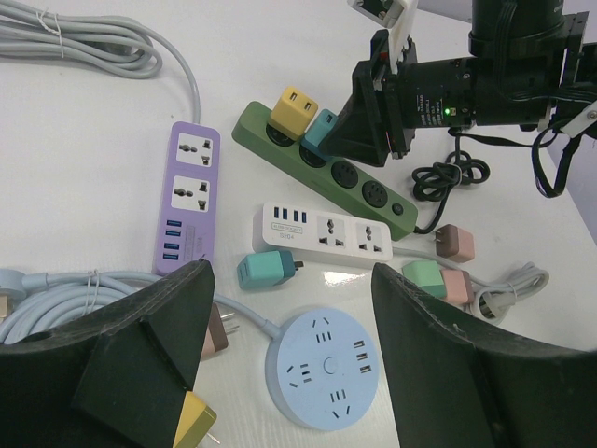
The yellow plug seen at (295, 109) stays put; if you carried the teal plug seen at (423, 274) there, would you move it right or left across the image?
Answer: left
Tell me whether the teal plug seen at (423, 274) needs to go down or up in the image to reach the yellow plug seen at (295, 109).
Answer: up
left or right: which way does the round blue socket go to reach the teal plug seen at (423, 274)?
Answer: right
With respect to the round blue socket, does the yellow plug seen at (295, 109) appear down or up in the frame?
Answer: up
